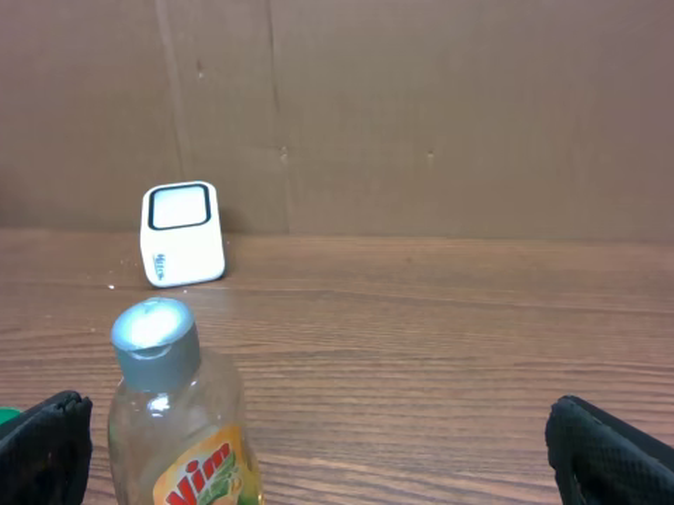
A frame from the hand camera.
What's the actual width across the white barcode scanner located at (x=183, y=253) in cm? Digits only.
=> 8.6
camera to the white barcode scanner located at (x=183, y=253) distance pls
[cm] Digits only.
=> 51.1
